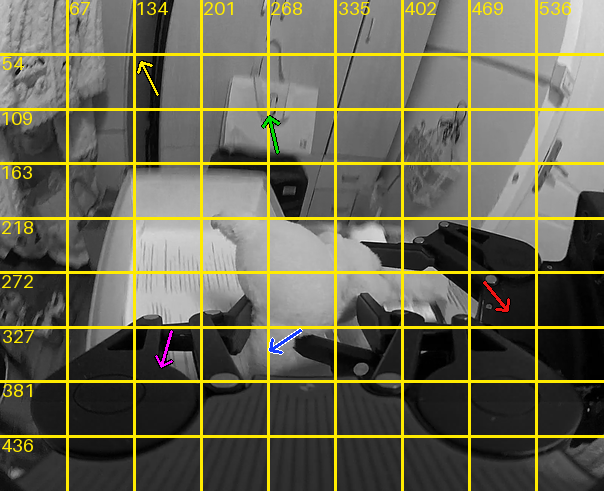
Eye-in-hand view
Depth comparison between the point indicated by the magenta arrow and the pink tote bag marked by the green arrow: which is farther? the pink tote bag marked by the green arrow
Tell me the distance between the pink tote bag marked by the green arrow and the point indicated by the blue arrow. 91.0 cm
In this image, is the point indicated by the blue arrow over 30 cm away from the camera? nope
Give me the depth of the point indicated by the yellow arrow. 85.6 cm
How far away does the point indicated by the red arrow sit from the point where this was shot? 12.1 cm
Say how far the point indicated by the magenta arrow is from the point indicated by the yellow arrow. 125.8 cm
